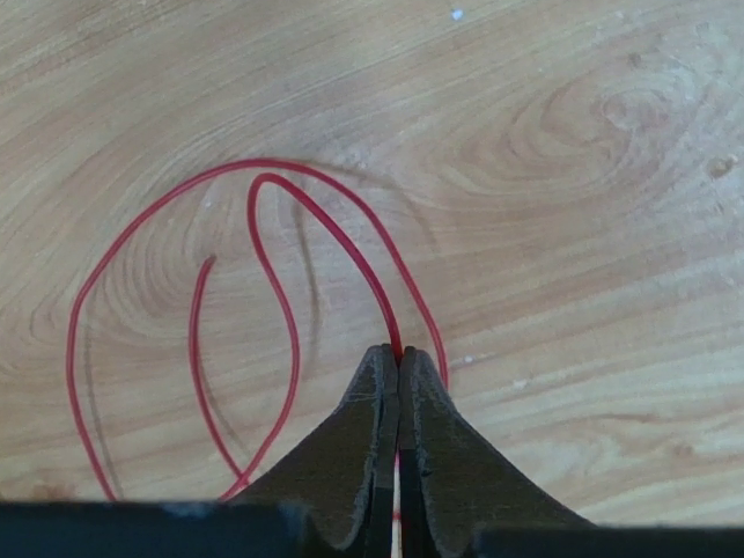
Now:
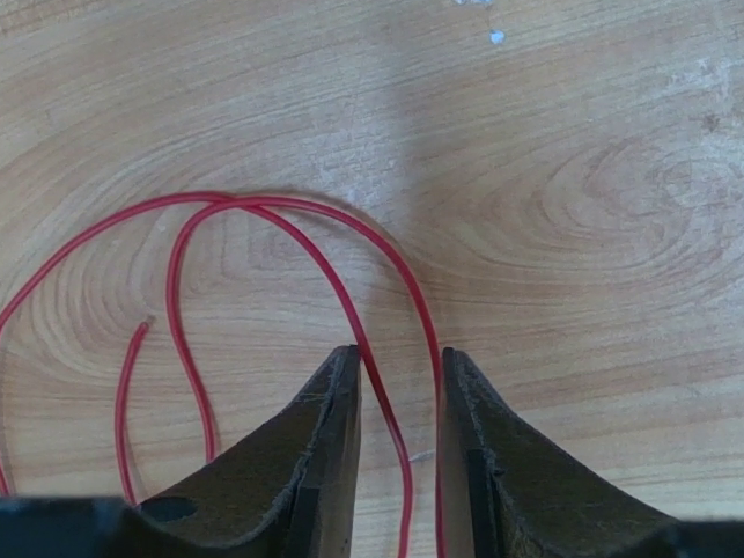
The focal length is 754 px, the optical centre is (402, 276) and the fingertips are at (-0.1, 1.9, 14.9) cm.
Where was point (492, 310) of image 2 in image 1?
[482, 236]
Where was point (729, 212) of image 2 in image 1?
[660, 129]
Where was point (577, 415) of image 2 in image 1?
[563, 315]
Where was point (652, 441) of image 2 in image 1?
[627, 330]
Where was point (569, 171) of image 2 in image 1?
[529, 114]
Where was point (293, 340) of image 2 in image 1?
[323, 284]
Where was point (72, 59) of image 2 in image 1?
[124, 75]
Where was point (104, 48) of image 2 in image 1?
[149, 63]
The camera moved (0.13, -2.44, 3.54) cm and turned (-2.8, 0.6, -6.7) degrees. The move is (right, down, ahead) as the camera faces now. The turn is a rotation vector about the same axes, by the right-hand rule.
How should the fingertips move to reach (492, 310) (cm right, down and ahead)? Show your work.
In image 1: (482, 236)
Lens distortion: small
With the camera's turn undone = (482, 236) rotated by (2.8, -0.6, 6.7) degrees = (481, 208)
Shift in y = 208 - 310 = -102 px
Pixels from centre = 208 - 276 = -68 px
Depth = (focal length * move down - pixels from centre * move ahead) / shift = (754 * (-2.44) - (-68) * 3.54) / (-102) = (-1839.76 - (-240.72)) / (-102) = -1599.04 / (-102) = 15.7 cm
Right of the camera = (x - centre x) * depth / focal length = (492 - 402) * 15.7 / 754 = 1.9 cm
Down from the camera = (y - centre y) * depth / focal length = (310 - 276) * 15.7 / 754 = 0.7 cm
From the fingertips = (right, down, depth) - fingertips = (1.9, 0.7, 15.7) - (-0.1, 1.9, 14.9) = (2.0, -1.2, 0.8) cm
Is that point where the fingertips would close? maybe
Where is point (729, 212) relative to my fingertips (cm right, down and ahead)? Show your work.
In image 1: (660, 129)
Lens distortion: small
With the camera's turn undone = (660, 129) rotated by (2.8, -0.6, 6.7) degrees = (671, 122)
Shift in y = 122 - 212 = -90 px
Pixels from centre = 122 - 276 = -154 px
Depth = (focal length * move down - pixels from centre * move ahead) / shift = (754 * (-2.44) - (-154) * 3.54) / (-90) = (-1839.76 - (-545.16)) / (-90) = -1294.6 / (-90) = 14.4 cm
Right of the camera = (x - centre x) * depth / focal length = (729 - 402) * 14.4 / 754 = 6.2 cm
Down from the camera = (y - centre y) * depth / focal length = (212 - 276) * 14.4 / 754 = -1.2 cm
From the fingertips = (right, down, depth) - fingertips = (6.2, -1.2, 14.4) - (-0.1, 1.9, 14.9) = (6.3, -3.1, -0.5) cm
Is that point where the fingertips would close? no
